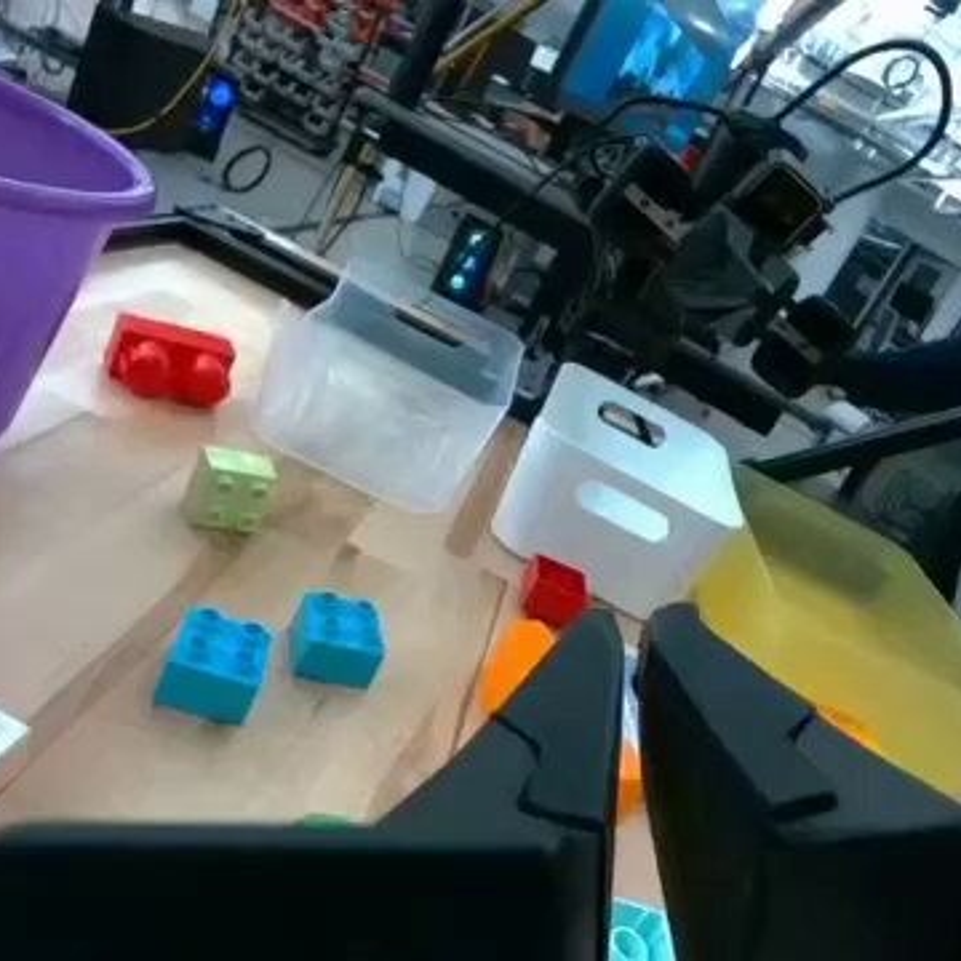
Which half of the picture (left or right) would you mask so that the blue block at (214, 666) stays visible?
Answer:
right
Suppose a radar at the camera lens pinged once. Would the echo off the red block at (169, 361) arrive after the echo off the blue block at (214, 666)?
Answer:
yes
